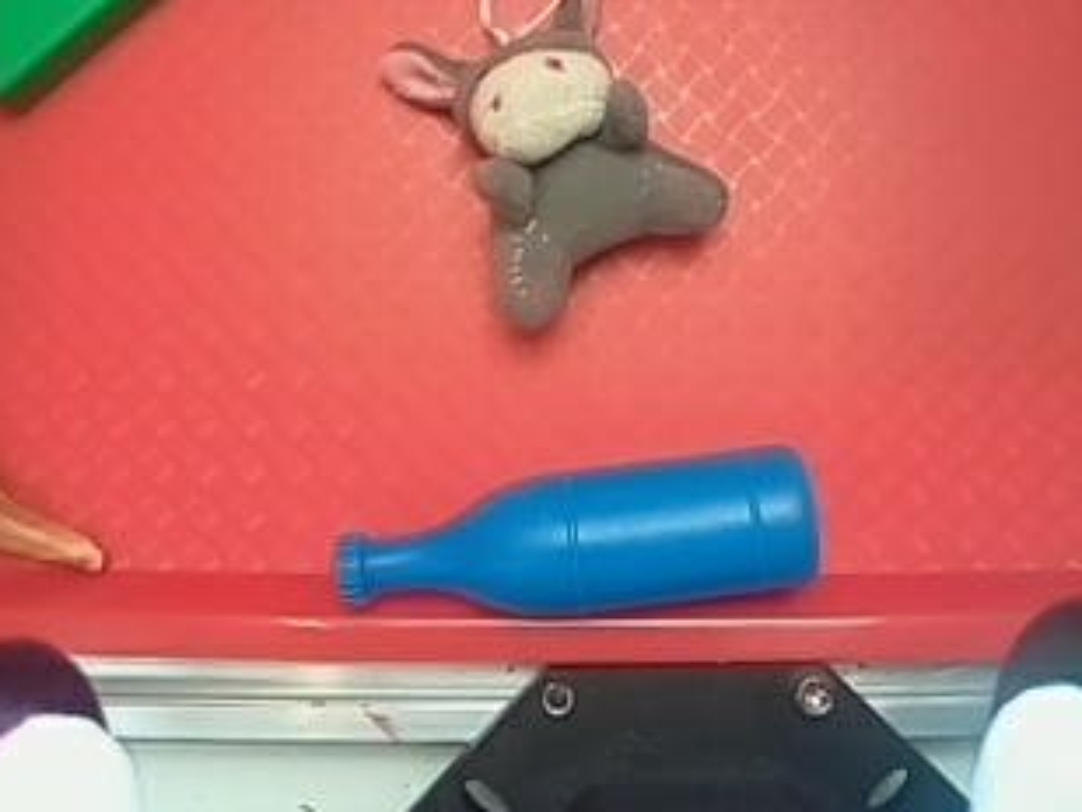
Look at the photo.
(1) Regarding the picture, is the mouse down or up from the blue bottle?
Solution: up
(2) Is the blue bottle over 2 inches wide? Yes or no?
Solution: no
